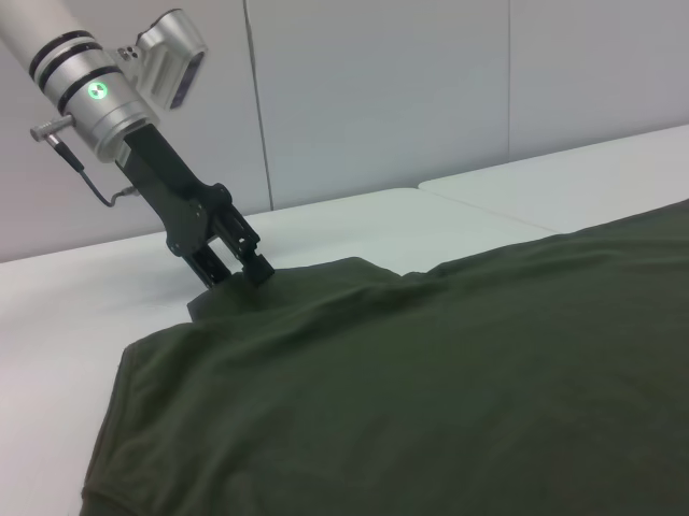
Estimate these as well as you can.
distance from camera to point (455, 369): 0.406m
distance from camera to point (81, 199): 0.762m
distance from camera to point (60, 460): 0.371m
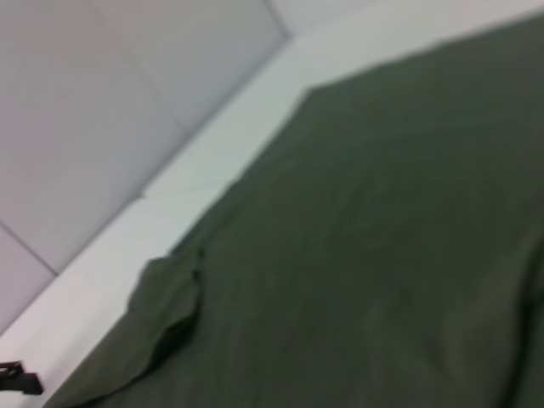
distance from camera to point (222, 118): 1.113m
distance from camera to point (136, 130): 1.025m
distance from camera to point (106, 53): 0.983m
